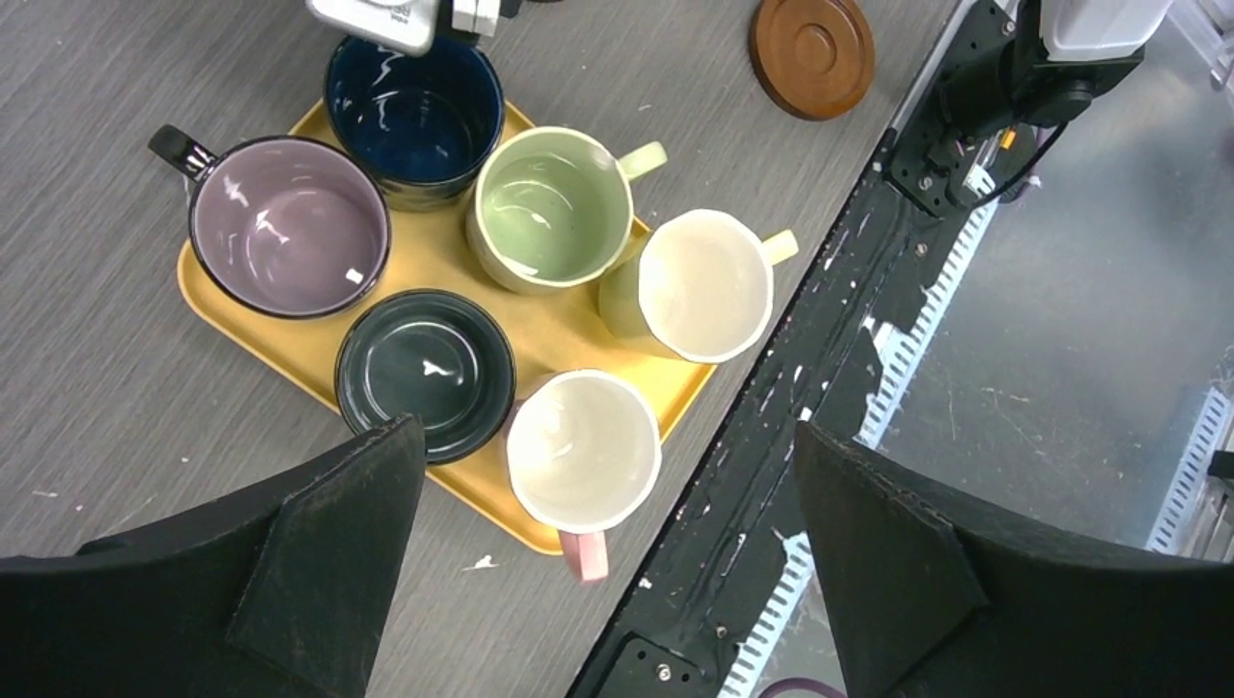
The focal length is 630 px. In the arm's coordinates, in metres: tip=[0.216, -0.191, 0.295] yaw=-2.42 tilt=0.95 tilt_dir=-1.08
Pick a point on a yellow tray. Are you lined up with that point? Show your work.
Yellow tray: at (559, 335)
Going straight down, the gripper lands at: (499, 401)
Error right in the image ≈ 0.052 m
Error up in the image ≈ 0.042 m
Image right, in the arm's axes = (cos(yaw), sin(yaw)) = (cos(-2.42), sin(-2.42)) = (-0.751, -0.661)
Image up, in the arm's axes = (-sin(yaw), cos(yaw)) = (0.661, -0.751)
Move = error right × image right + error up × image up = 0.052 × (-0.751, -0.661) + 0.042 × (0.661, -0.751) = (-0.011, -0.066) m
Goal = tip + move = (0.216, -0.191) + (-0.011, -0.066) = (0.205, -0.257) m
Length of the move = √((-0.011)² + (-0.066)²) = 0.067 m
Lined up (within 0.02 m)? 0.067 ≥ 0.02, so no
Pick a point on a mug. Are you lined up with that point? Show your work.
Mug: at (687, 294)
Going straight down, the gripper lands at: (499, 401)
Error right in the image ≈ 0.110 m
Error up in the image ≈ 0.062 m
Image right, in the arm's axes = (cos(yaw), sin(yaw)) = (cos(-2.42), sin(-2.42)) = (-0.751, -0.661)
Image up, in the arm's axes = (-sin(yaw), cos(yaw)) = (0.661, -0.751)
Move = error right × image right + error up × image up = 0.110 × (-0.751, -0.661) + 0.062 × (0.661, -0.751) = (-0.042, -0.119) m
Goal = tip + move = (0.216, -0.191) + (-0.042, -0.119) = (0.174, -0.310) m
Length of the move = √((-0.042)² + (-0.119)²) = 0.126 m
Lined up (within 0.02 m)? 0.126 ≥ 0.02, so no
